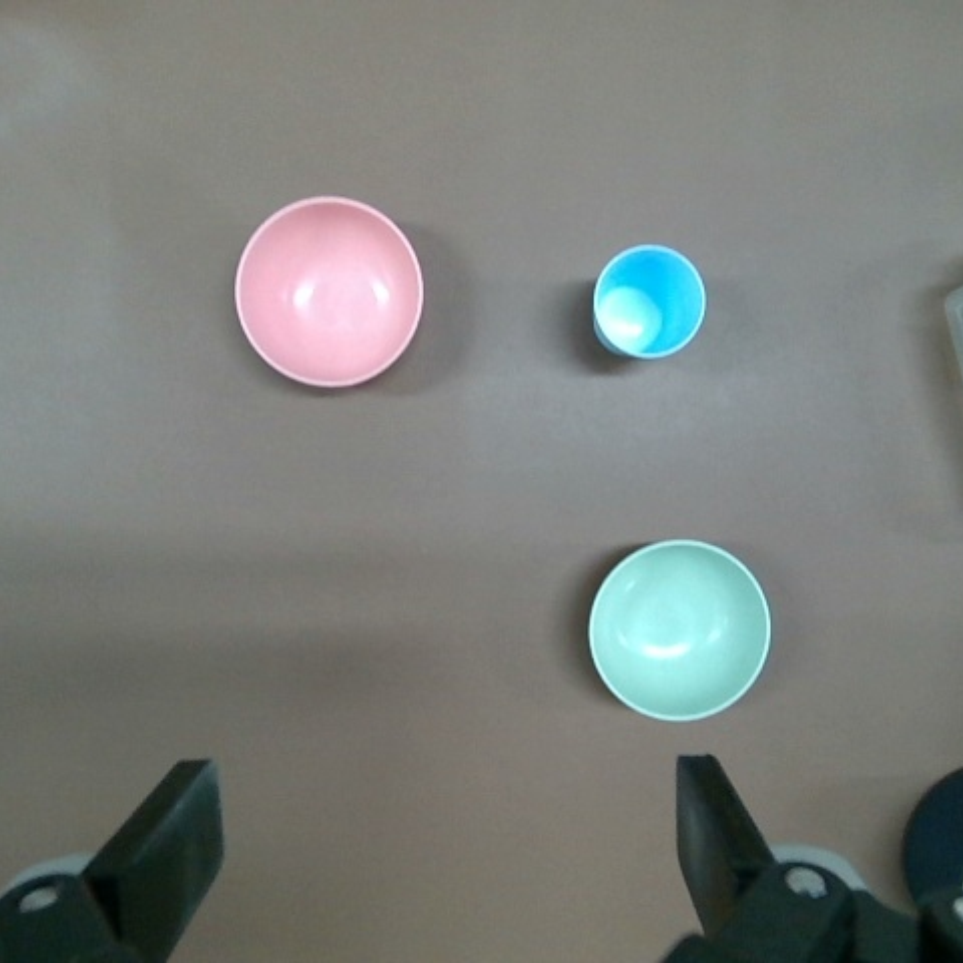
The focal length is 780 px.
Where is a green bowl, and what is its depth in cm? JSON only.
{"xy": [679, 630], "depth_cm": 61.2}
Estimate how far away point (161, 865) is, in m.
0.124
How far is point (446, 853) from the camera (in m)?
0.632
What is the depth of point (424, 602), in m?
0.623
